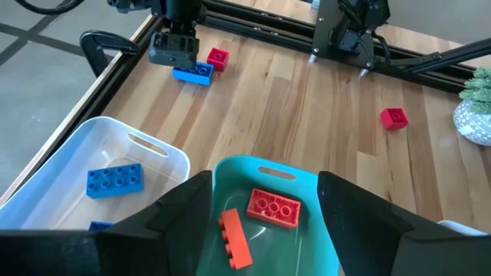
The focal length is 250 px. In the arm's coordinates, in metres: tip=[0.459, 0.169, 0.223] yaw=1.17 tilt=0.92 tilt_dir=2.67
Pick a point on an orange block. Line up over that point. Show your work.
Orange block: pixel (235, 238)
Going straight down, the gripper lands at: (240, 253)
Gap right in the picture ≈ -0.007 m
Gap up in the picture ≈ 0.016 m
Picture right, in the arm's axes = (cos(yaw), sin(yaw)) = (cos(1.17), sin(1.17)) = (0.390, 0.921)
Picture up, in the arm's axes = (-sin(yaw), cos(yaw)) = (-0.921, 0.390)
Move = gap right × picture right + gap up × picture up = -0.007 × (0.390, 0.921) + 0.016 × (-0.921, 0.390) = (-0.017, 0.000) m
New position = tip + move = (0.459, 0.169) + (-0.017, 0.000) = (0.442, 0.169) m
Distance to move = √((-0.017)² + 0.000²) = 0.017 m
Lined up before moving (within 0.02 m)? 0.017 < 0.02, so yes
